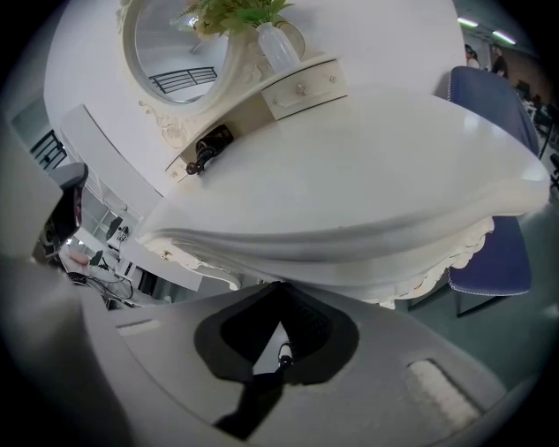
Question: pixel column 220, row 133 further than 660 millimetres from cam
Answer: No

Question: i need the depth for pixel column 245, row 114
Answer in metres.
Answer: The camera is 0.324 metres from pixel column 245, row 114.

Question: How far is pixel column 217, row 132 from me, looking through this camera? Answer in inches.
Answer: 13.6 inches from the camera.

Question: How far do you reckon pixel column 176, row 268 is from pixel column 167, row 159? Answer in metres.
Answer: I'd say 0.910 metres.

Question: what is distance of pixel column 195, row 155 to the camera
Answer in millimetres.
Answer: Its depth is about 456 millimetres.

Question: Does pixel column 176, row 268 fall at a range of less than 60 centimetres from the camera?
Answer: No

